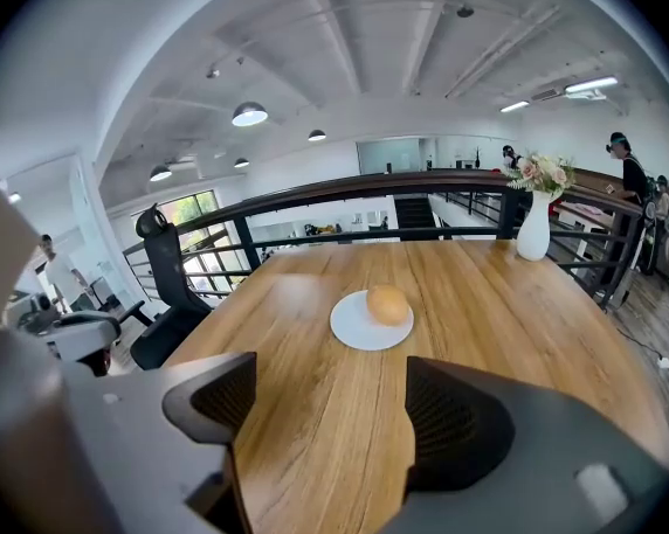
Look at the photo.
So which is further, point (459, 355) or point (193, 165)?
Point (193, 165).
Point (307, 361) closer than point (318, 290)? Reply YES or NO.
YES.
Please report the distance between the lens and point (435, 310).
31.0 centimetres.
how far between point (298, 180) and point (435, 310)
649.9 centimetres.
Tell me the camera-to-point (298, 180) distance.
581.3 centimetres.
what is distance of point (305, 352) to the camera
27.8 centimetres.
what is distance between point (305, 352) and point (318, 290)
17.6 centimetres.
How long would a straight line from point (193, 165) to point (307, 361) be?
614.0 centimetres.
